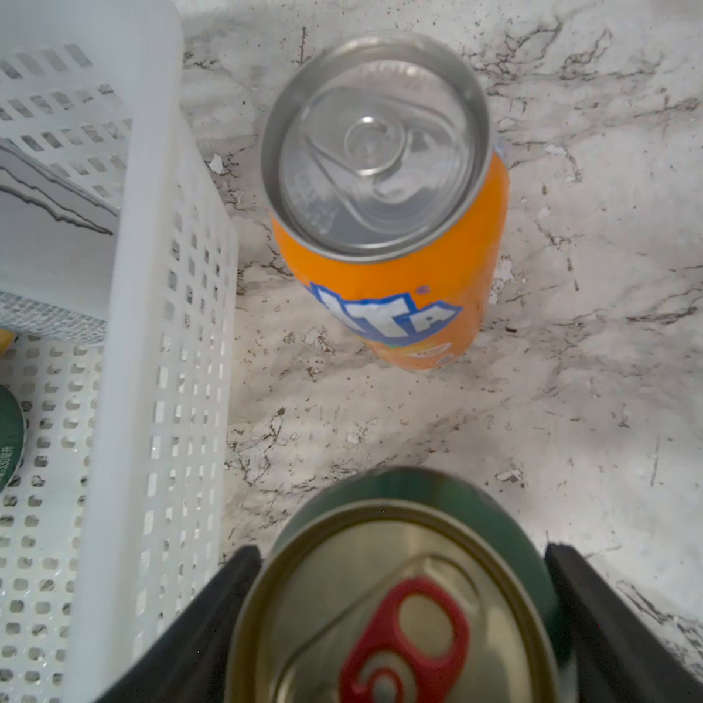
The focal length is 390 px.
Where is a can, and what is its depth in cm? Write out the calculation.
Position in the image: (402, 601)
Edges: (253, 585), (551, 585)
Size in the image = 551 - 253 = 298 px
Real size ~ 5.3 cm
Distance from the camera = focal length * real size / size in the image = 390 * 5.3 / 298 = 6.9 cm
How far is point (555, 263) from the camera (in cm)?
19.4
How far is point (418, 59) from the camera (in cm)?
9.1
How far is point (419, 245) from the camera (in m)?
0.084
